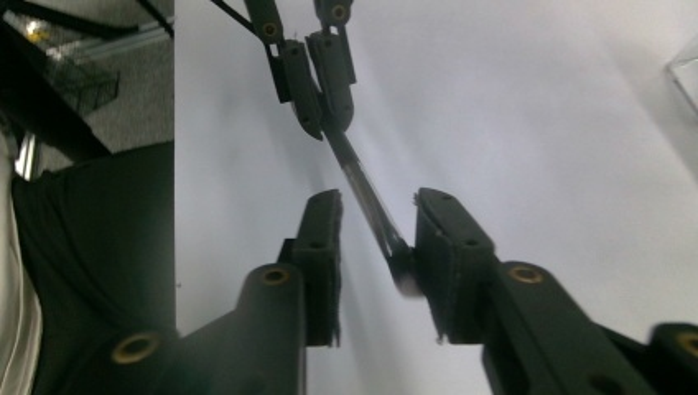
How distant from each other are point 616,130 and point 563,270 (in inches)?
3.47

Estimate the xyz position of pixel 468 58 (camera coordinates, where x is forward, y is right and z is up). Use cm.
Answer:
(22.8, 7.6, 8.9)

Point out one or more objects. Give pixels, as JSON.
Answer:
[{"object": "brush", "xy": [359, 186]}]

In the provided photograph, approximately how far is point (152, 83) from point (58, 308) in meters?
0.933

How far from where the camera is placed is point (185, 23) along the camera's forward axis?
267 mm

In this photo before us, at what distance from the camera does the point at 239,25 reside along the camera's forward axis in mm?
259

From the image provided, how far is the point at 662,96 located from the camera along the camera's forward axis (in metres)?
0.202

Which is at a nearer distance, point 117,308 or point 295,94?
point 295,94

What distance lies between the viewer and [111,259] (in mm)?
310

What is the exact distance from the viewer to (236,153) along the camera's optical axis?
0.223 m

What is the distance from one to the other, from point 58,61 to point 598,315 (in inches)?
57.94

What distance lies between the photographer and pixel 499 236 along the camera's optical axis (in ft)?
0.612

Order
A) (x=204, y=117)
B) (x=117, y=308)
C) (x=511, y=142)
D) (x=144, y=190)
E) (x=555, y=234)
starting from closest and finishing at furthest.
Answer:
1. (x=555, y=234)
2. (x=511, y=142)
3. (x=204, y=117)
4. (x=117, y=308)
5. (x=144, y=190)

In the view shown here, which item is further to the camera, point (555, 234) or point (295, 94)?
point (555, 234)

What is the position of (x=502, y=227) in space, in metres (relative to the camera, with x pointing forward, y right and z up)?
(0.188, 0.081, -0.016)

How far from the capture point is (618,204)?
0.605ft

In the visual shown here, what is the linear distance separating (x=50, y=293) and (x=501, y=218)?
354 mm

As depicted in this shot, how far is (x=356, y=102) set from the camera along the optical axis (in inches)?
8.91
